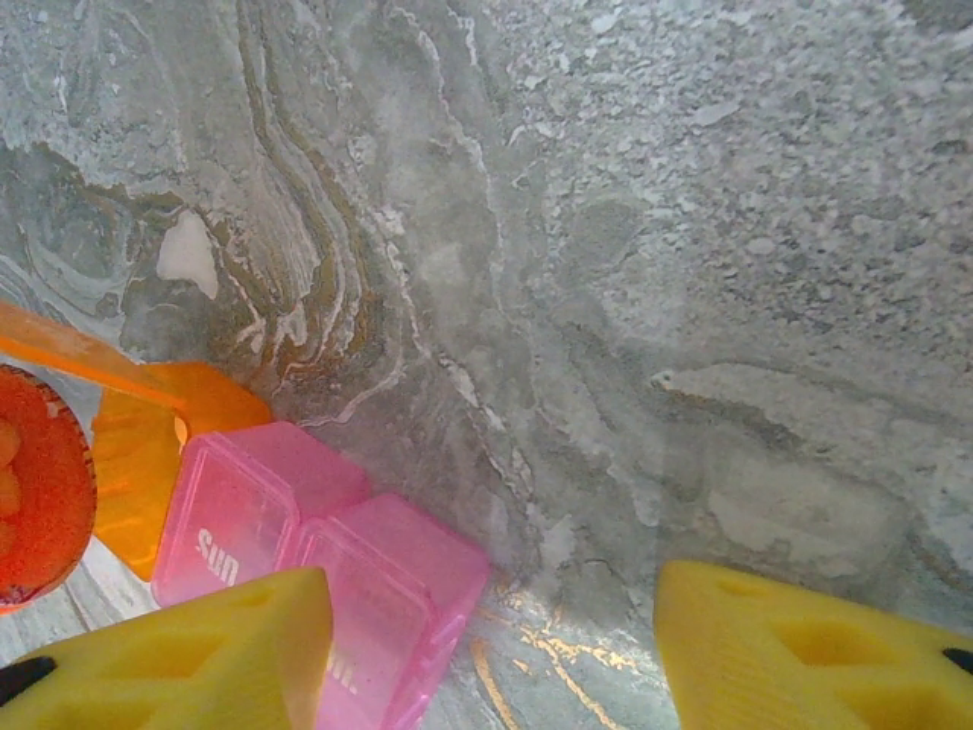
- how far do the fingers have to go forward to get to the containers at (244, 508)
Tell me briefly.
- 1.4cm.
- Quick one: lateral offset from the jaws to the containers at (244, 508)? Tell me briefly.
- Looks like 4.4cm to the left.
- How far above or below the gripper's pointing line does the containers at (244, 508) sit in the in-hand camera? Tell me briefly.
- Nudge it 0.5cm up.
